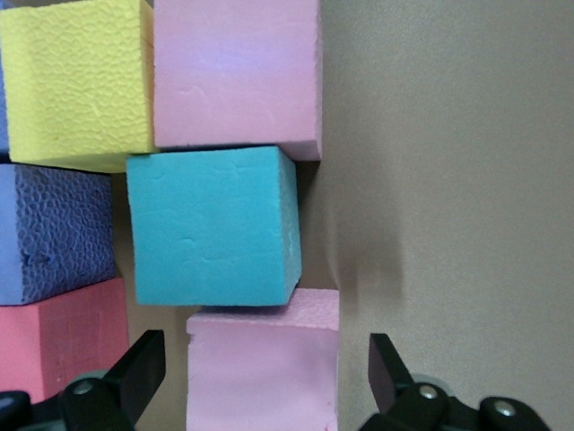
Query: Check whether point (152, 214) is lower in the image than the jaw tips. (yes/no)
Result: No.
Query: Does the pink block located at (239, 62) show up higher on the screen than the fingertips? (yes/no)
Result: Yes.
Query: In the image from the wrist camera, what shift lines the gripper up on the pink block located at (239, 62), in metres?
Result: Left by 0.008 meters, then up by 0.122 meters.
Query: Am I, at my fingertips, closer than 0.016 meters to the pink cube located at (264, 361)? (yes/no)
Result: No.
